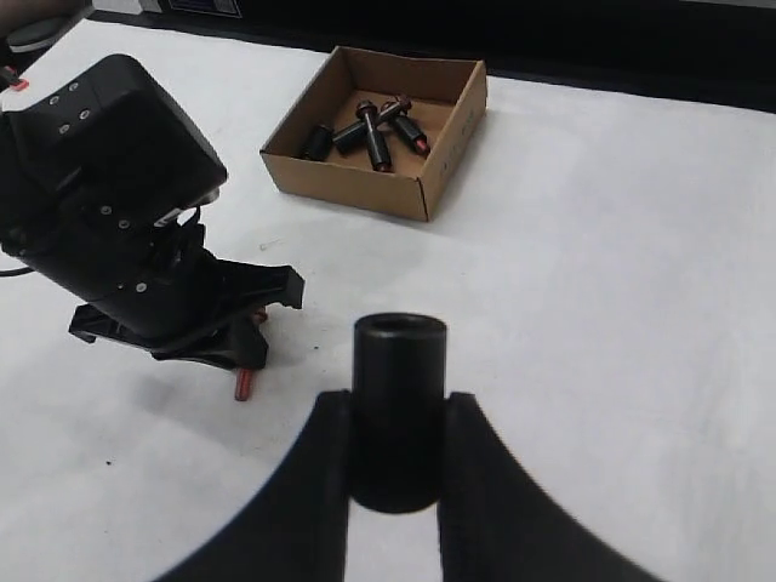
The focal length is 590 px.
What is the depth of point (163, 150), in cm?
27.5
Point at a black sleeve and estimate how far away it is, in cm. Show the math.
Pixel: (399, 352)
Endpoints: (353, 411), (444, 414)
Apparent size = √((444 − 353)² + (414 − 411)²) = 91 px
Physical size ≈ 1.7 cm
Distance = focal length × physical size / apparent size = 590 × 1.7 / 91 = 11.0 cm
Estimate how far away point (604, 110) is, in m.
0.536
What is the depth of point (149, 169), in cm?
27.8
